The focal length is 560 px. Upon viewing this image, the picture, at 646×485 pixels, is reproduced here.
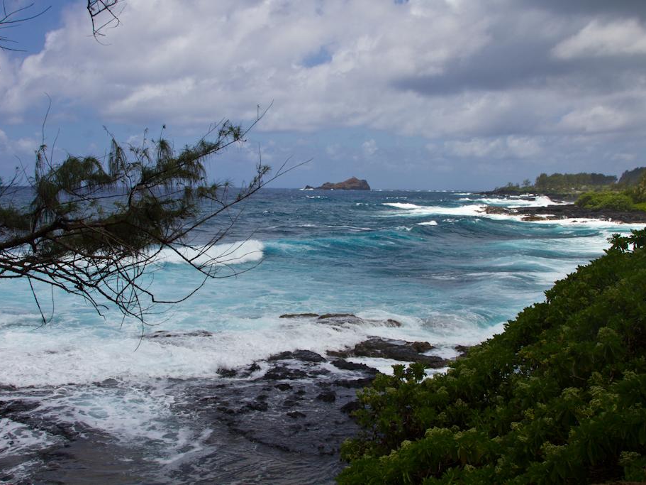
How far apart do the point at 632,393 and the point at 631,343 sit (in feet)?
3.22

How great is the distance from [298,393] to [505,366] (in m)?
4.57

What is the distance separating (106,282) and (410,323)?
9824mm

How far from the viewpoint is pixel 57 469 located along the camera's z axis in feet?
19.4

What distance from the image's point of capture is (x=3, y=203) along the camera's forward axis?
15.3 ft

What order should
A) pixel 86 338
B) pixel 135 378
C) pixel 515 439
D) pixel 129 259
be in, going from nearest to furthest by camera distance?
pixel 515 439 → pixel 129 259 → pixel 135 378 → pixel 86 338

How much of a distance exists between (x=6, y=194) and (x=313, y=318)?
346 inches

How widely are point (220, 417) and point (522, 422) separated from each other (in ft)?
16.2

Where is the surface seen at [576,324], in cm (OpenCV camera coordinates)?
(181, 59, 404)

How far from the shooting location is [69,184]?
454cm

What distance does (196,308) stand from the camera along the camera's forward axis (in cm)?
1440

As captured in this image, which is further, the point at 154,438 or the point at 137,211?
the point at 154,438

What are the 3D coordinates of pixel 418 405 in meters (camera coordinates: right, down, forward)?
(0.72, 1.23, 4.23)

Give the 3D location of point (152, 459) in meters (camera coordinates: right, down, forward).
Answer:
(-1.89, 2.41, 6.24)

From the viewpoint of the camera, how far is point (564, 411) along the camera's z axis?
310 cm

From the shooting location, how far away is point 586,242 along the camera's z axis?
30.5m

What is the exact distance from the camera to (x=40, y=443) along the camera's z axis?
6497 millimetres

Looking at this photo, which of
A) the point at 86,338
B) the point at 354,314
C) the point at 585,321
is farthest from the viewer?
the point at 354,314

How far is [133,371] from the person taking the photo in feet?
29.9

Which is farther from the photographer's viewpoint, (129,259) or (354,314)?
(354,314)

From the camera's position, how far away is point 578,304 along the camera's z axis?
4675mm

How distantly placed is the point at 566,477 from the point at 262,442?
179 inches

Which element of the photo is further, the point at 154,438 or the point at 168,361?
the point at 168,361
